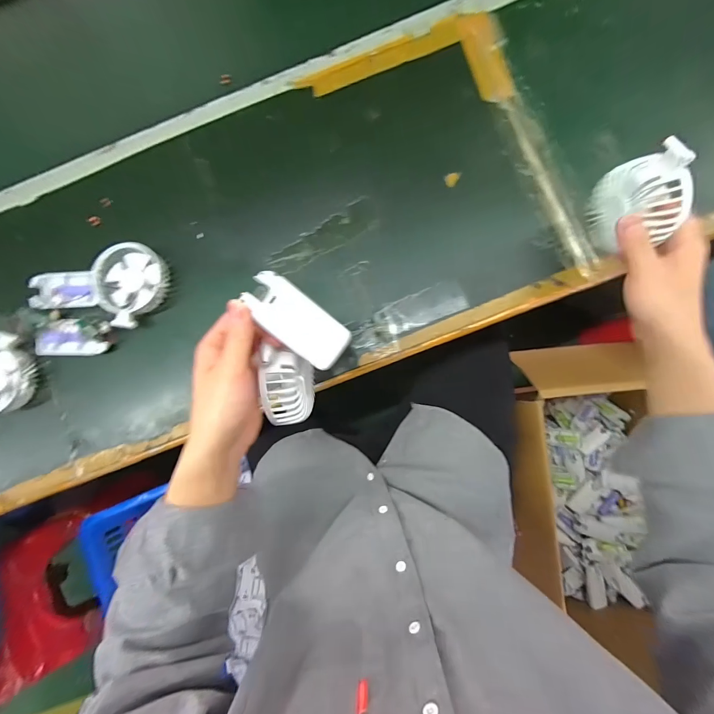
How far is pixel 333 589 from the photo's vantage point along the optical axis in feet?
1.190

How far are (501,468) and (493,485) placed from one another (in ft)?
0.092

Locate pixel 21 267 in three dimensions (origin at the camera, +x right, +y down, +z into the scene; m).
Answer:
(-0.527, -0.141, 0.515)

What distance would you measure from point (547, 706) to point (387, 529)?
0.218 meters

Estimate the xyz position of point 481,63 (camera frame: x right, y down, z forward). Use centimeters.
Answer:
(16.5, -38.9, 43.5)

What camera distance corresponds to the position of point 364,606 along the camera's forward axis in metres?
0.347

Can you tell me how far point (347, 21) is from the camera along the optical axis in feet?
2.401

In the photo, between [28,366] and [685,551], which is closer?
[685,551]

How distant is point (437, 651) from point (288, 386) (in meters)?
0.262

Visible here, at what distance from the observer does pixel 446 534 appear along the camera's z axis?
391 millimetres

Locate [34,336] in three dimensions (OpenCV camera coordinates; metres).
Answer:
(-0.433, -0.027, 0.440)

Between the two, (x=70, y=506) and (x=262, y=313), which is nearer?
(x=262, y=313)

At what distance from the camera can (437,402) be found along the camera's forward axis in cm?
64.1

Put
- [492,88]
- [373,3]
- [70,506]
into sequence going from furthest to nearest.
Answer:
[70,506], [373,3], [492,88]

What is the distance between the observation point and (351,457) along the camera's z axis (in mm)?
533

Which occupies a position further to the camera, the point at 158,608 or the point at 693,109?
the point at 693,109

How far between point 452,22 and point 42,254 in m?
0.691

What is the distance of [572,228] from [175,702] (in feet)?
1.988

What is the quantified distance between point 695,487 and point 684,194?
10.28 inches

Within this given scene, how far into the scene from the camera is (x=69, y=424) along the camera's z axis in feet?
1.554

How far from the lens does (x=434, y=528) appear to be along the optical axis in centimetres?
40.2

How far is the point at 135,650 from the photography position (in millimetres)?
269

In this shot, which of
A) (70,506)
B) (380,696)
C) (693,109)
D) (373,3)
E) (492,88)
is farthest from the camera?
(70,506)
